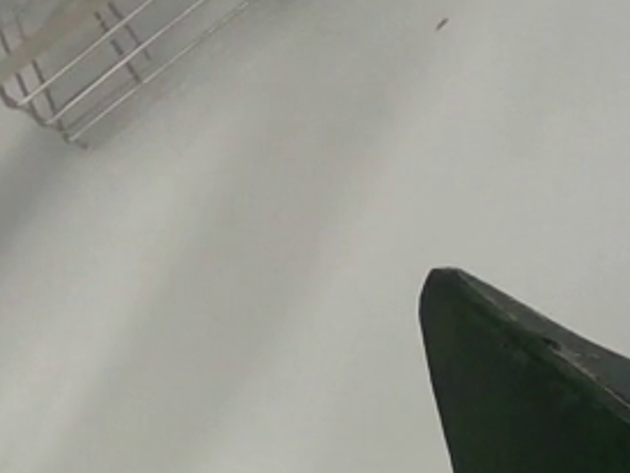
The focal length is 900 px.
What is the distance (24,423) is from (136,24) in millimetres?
326

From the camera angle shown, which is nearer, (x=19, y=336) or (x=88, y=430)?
(x=88, y=430)

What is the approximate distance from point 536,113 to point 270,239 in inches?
6.00

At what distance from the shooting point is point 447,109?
0.50 m

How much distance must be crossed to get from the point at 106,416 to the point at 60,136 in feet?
0.72

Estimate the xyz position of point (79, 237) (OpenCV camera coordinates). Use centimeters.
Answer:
(-15.2, 0.1, 56.7)

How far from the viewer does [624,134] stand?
1.455 feet

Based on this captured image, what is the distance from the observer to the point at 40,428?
0.49 m

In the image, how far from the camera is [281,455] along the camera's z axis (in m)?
0.42

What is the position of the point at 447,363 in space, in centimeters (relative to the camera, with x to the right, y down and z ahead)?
(2.0, 1.9, 14.4)

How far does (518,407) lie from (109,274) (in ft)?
1.46

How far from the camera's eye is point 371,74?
0.54 m

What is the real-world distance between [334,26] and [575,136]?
0.18 meters

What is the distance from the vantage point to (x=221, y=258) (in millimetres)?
506

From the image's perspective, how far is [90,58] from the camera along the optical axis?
680 millimetres

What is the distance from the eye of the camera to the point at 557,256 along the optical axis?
423 mm

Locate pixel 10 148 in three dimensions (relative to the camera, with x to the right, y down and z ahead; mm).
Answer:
(-231, -67, 658)

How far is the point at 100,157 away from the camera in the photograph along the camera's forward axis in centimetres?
60.3

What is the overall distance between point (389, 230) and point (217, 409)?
125 millimetres
